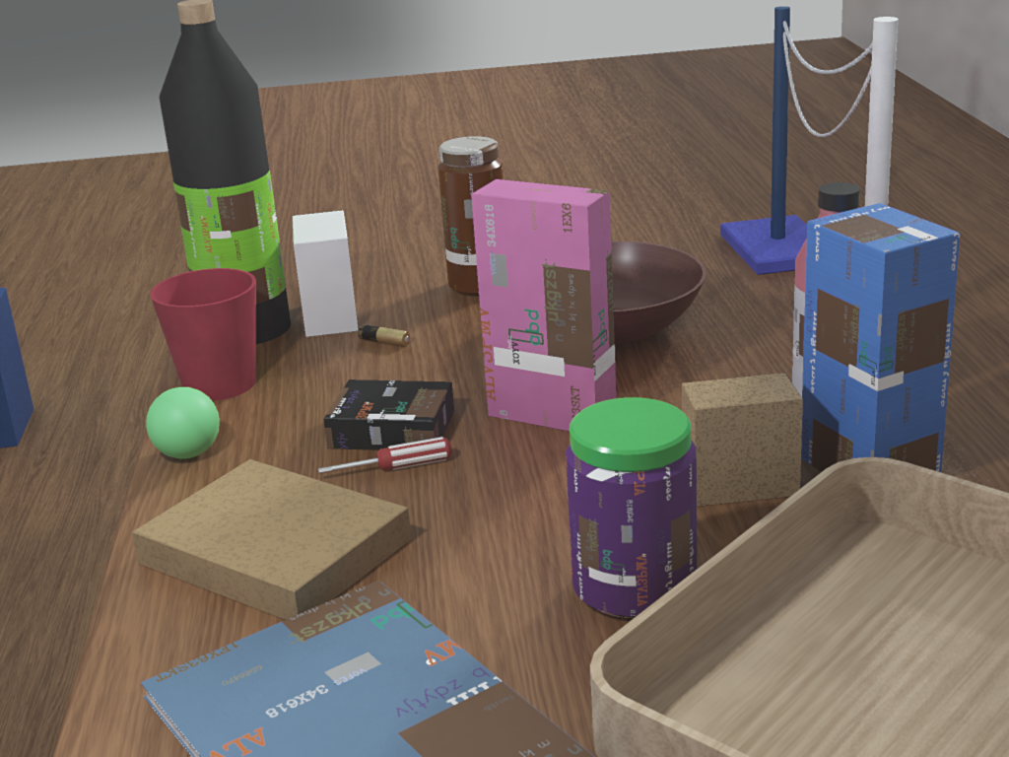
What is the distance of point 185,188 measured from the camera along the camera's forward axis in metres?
1.261

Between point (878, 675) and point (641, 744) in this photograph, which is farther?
point (878, 675)

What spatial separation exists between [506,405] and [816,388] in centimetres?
25.7

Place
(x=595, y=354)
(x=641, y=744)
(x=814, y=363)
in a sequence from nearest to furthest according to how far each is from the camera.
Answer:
(x=641, y=744) → (x=814, y=363) → (x=595, y=354)

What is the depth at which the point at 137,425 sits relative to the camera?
326.9 cm

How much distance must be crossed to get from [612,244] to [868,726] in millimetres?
675

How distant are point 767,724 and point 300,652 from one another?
0.928ft

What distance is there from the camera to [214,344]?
118.5 cm

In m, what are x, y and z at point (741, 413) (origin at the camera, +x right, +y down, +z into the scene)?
(0.165, 0.024, 0.974)

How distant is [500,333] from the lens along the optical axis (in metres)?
1.113

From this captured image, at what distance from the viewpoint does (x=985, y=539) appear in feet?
2.994

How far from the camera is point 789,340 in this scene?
1.252 meters

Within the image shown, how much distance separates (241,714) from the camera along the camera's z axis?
80.5 centimetres

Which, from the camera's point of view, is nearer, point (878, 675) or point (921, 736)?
point (921, 736)

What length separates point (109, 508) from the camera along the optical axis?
2.923m

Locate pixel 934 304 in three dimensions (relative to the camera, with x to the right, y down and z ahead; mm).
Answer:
(291, -50, 948)

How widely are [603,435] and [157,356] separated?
294.0 centimetres
